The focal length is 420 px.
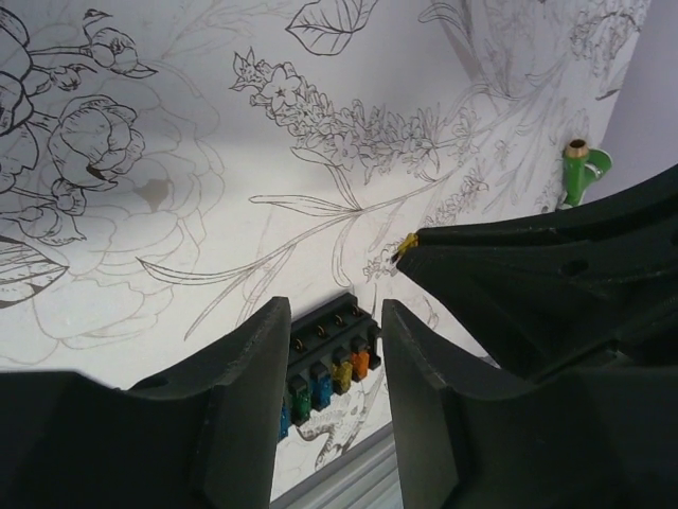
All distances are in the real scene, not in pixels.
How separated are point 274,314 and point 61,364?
0.098m

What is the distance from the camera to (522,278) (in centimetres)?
16.7

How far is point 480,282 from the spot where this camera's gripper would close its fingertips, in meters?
0.076

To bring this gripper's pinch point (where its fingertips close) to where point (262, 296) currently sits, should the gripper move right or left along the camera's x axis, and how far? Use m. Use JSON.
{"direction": "left", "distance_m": 0.035}

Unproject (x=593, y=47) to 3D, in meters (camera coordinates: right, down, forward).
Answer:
(0.281, -0.230, 0.453)

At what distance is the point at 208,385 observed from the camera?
0.072 metres

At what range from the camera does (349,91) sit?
0.711ft

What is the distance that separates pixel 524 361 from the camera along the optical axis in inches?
7.30

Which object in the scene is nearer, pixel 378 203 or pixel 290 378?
pixel 290 378

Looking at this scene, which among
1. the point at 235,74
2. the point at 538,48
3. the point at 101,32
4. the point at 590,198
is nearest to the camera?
the point at 101,32

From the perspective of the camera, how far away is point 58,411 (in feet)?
0.106

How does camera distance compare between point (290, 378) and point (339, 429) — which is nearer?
point (290, 378)

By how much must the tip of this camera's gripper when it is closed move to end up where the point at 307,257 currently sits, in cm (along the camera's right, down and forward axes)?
(-1.2, -1.7, 8.7)

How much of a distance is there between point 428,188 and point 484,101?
3.44 inches

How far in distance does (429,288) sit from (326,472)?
22.3cm

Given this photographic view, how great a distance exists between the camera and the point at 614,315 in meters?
0.147

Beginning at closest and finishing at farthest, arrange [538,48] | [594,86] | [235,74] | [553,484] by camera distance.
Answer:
1. [553,484]
2. [235,74]
3. [538,48]
4. [594,86]

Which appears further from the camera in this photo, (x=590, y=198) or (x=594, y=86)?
(x=590, y=198)

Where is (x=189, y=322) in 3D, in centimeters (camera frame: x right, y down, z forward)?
(-7.0, 3.1, 19.3)

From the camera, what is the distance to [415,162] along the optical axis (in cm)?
28.2

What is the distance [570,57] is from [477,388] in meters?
0.464

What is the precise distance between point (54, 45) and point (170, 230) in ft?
0.239

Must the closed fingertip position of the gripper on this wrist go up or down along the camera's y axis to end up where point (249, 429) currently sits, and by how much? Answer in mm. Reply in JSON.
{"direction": "down", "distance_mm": 18}

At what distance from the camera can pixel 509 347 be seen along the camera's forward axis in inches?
7.45

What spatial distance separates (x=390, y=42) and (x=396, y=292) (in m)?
0.174

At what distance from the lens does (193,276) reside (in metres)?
0.187

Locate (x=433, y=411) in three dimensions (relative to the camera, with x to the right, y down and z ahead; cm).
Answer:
(1.7, 2.8, 7.3)
